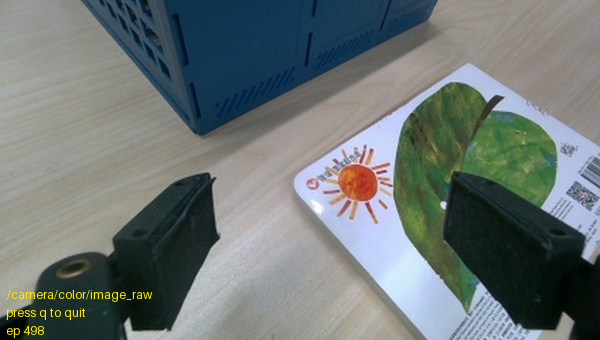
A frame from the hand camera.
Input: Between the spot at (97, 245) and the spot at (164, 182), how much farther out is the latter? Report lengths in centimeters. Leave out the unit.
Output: 2.3
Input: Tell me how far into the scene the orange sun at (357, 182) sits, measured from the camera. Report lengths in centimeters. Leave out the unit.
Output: 16.9
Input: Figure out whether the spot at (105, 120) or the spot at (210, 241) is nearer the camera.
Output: spot at (210, 241)
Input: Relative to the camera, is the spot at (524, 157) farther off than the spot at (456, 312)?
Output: Yes.
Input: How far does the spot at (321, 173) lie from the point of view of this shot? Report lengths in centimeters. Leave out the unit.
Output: 17.1
